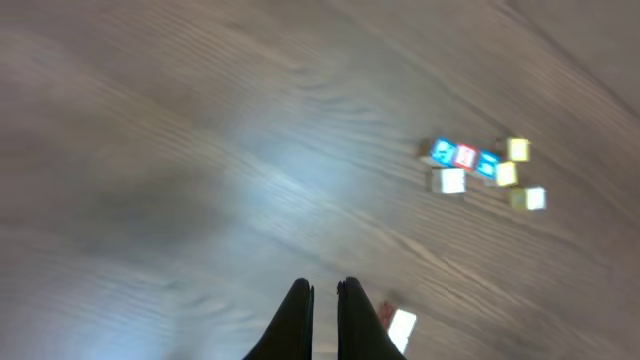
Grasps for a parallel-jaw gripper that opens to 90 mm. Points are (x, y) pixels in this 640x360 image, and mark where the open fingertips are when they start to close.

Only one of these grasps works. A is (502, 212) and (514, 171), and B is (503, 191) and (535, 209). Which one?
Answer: B

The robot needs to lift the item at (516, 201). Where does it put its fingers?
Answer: [[510, 215], [523, 176]]

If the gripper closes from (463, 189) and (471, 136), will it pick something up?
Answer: Yes

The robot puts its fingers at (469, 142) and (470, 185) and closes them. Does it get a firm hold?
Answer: Yes

